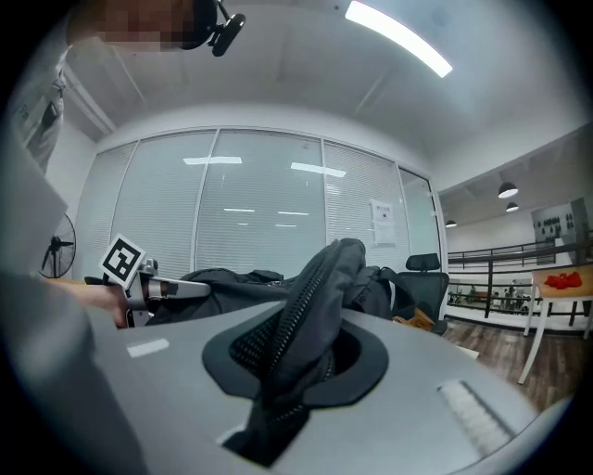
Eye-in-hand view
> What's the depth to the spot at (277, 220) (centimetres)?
111.3 centimetres
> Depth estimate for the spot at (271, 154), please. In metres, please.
1.189 metres
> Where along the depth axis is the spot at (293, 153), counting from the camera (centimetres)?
124.0 centimetres
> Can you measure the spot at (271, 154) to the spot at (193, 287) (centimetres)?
130.2 centimetres
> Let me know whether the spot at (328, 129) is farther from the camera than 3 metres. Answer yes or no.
No
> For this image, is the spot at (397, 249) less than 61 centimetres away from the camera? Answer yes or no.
No
